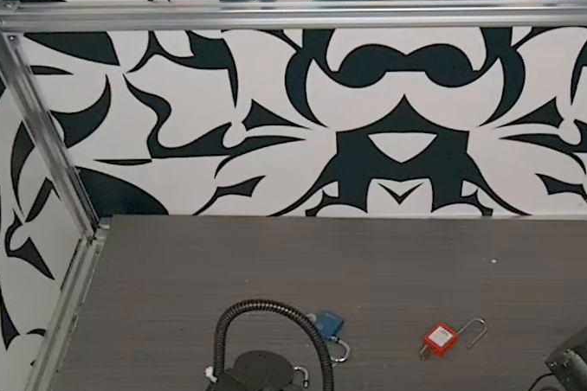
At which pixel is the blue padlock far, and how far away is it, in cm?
(327, 324), 107.8 cm
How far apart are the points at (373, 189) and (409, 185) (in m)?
0.07
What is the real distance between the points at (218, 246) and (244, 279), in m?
0.12
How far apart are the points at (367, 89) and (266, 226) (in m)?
0.34
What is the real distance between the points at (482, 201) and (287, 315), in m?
0.80
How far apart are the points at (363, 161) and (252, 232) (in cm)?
25.6
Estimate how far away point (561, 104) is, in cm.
111.0
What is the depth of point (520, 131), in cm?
113.9
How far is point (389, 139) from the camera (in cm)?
116.1
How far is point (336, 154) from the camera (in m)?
1.19
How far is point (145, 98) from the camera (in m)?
1.10
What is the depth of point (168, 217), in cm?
127.8
